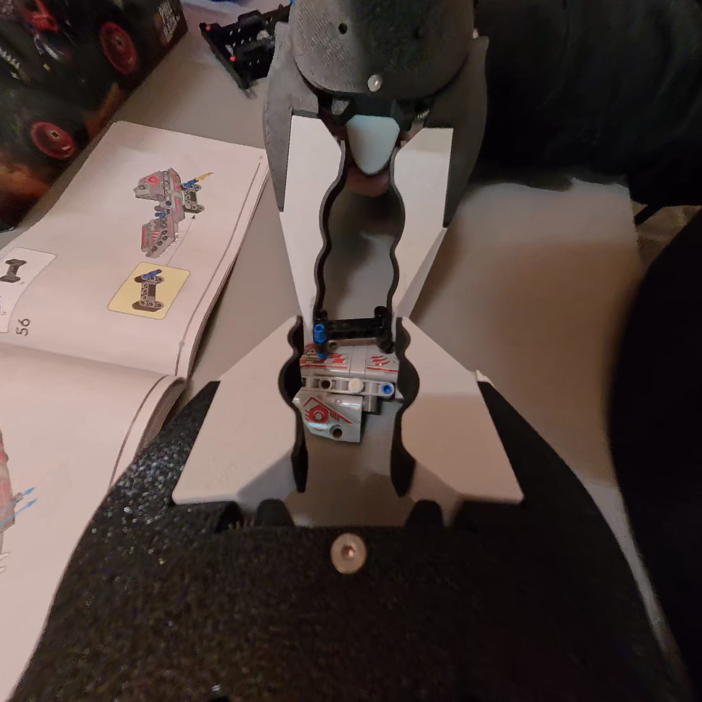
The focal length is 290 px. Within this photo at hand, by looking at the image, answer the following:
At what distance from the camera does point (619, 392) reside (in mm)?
184

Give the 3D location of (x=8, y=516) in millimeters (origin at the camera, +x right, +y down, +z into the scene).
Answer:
(-152, 74, 131)

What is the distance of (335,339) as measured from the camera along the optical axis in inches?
6.20

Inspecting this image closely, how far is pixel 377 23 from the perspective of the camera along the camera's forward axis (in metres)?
0.119

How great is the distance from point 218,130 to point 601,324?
32.9 cm

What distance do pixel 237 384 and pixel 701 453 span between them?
20.6 centimetres

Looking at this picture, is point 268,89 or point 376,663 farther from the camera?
point 268,89

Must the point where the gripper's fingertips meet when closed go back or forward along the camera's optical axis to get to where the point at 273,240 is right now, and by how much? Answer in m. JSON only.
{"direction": "forward", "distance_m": 0.056}

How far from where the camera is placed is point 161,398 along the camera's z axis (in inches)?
5.78

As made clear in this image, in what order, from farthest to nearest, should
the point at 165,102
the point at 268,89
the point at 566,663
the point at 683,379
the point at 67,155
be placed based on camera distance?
the point at 165,102 > the point at 67,155 > the point at 683,379 > the point at 268,89 > the point at 566,663

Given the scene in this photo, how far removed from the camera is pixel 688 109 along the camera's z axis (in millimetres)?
209

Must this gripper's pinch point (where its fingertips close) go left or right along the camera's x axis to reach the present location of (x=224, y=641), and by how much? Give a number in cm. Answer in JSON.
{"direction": "left", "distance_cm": 1.8}

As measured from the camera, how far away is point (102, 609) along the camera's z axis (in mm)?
47

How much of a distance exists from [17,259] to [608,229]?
16.29 inches

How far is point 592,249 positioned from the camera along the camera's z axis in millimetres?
229

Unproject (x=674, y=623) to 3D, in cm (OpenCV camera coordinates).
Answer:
(15.5, 13.0, 14.1)

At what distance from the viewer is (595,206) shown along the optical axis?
0.812 feet

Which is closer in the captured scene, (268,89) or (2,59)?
(268,89)

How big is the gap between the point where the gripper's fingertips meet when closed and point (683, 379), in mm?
175

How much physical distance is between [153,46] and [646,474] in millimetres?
475

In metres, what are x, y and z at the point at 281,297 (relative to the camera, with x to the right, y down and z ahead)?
(-0.045, -0.035, 0.192)

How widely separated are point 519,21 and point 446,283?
0.526 feet

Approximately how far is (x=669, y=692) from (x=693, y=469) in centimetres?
15.3

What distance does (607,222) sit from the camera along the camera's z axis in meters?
0.242

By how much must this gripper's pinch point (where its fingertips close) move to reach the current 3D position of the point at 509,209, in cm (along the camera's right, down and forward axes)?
(12.8, -10.0, 8.5)

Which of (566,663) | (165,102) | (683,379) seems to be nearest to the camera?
(566,663)

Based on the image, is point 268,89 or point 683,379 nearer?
point 268,89
